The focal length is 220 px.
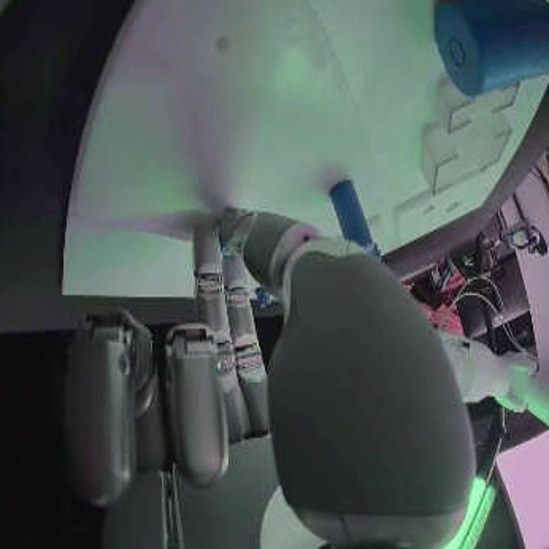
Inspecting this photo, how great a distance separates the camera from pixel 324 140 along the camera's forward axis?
101 millimetres

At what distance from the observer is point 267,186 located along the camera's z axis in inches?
4.67

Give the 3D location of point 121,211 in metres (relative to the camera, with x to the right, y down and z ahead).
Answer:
(-0.077, -0.028, 0.091)

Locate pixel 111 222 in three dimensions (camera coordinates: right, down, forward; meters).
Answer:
(-0.086, -0.024, 0.094)

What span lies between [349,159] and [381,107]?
3.3 cm

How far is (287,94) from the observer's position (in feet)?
0.247

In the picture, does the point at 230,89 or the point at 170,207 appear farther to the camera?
the point at 170,207

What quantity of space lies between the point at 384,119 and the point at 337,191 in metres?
0.044

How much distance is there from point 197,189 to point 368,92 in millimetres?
91

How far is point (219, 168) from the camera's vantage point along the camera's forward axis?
9.7 centimetres

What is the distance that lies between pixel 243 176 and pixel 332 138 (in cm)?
4.8

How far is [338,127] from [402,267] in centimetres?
49.2

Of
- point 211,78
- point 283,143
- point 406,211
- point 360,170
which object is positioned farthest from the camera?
point 406,211

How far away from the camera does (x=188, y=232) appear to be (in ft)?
0.423

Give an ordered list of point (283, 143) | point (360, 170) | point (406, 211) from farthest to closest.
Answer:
point (406, 211), point (360, 170), point (283, 143)

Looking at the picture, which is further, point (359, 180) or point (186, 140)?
point (359, 180)

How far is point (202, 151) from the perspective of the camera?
85mm

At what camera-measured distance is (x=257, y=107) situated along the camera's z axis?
76mm

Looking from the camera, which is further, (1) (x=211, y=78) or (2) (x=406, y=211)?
(2) (x=406, y=211)

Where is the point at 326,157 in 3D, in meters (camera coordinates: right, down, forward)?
(0.028, -0.053, 0.112)

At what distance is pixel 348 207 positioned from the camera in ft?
0.393

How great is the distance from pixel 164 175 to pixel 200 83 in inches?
1.54

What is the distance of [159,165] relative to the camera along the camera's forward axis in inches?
3.20
